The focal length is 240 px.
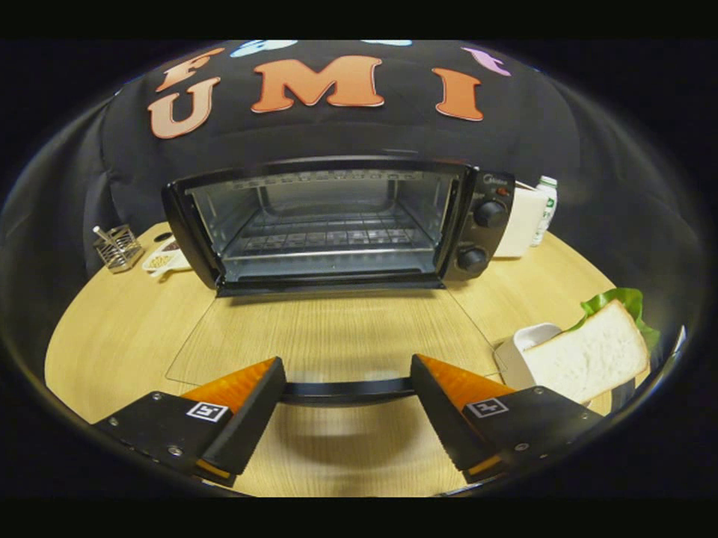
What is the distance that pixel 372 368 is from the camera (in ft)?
0.742

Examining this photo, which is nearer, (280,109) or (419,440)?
(419,440)

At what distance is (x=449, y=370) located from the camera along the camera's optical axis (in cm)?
12.2

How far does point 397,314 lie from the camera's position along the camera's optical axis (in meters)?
0.291

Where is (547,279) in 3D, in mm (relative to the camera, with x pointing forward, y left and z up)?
(363, -359, -17)

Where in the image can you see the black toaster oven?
[340, 220]

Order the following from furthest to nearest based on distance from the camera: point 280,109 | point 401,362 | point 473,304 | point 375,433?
point 280,109 → point 473,304 → point 401,362 → point 375,433

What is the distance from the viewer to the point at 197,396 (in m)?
0.083

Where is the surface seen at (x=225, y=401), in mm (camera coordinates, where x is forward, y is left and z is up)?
(85, 61, -70)

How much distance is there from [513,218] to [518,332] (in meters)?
0.225

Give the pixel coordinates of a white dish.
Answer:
[520,345]

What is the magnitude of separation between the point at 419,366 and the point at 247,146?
2.338 feet

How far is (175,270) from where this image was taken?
0.389 m

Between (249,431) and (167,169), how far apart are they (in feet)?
2.891

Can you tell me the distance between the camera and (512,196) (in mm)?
218

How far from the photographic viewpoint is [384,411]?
7.19 inches

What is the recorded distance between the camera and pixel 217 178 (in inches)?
7.57

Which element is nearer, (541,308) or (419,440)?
(419,440)

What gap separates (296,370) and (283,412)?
55mm
